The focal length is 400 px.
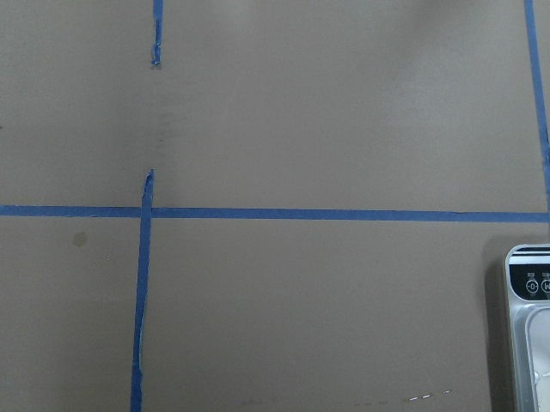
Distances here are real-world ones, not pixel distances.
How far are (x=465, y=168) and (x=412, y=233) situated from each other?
8.8 centimetres

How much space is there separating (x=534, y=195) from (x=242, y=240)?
11.70 inches

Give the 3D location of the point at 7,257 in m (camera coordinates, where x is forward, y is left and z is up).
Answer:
(0.366, 0.246, -0.046)

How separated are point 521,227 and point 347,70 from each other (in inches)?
9.25

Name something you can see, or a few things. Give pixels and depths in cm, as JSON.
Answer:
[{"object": "scale", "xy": [529, 325], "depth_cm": 34.7}]

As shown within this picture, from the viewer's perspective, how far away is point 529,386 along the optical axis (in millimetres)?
341

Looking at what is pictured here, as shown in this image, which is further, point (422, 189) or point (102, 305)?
point (422, 189)

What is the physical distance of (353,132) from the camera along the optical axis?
0.402 meters

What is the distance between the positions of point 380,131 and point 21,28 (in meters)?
0.375

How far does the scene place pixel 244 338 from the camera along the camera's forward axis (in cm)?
36.6

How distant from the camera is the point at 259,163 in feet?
1.286

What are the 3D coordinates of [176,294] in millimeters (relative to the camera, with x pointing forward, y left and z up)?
(369, 91, -80)

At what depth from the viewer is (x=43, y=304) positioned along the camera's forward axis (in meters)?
0.361

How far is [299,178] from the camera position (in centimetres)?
39.2

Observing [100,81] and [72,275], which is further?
[100,81]

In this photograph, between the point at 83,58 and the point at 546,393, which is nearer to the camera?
the point at 546,393

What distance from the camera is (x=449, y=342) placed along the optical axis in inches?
14.80

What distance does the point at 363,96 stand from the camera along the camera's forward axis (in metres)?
0.408
